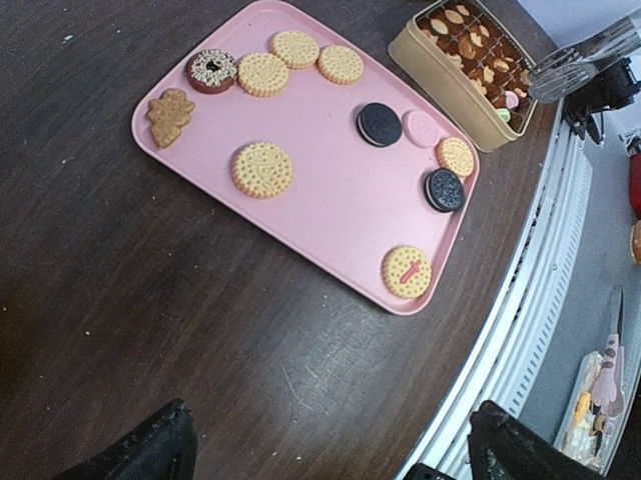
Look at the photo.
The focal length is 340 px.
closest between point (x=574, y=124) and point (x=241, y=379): Point (x=241, y=379).
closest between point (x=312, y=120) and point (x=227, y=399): Point (x=227, y=399).
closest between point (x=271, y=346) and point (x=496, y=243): Point (x=271, y=346).
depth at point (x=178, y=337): 23.2 cm.
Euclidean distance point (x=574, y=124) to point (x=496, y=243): 36.3 cm.
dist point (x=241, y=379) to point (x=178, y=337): 5.9 cm.
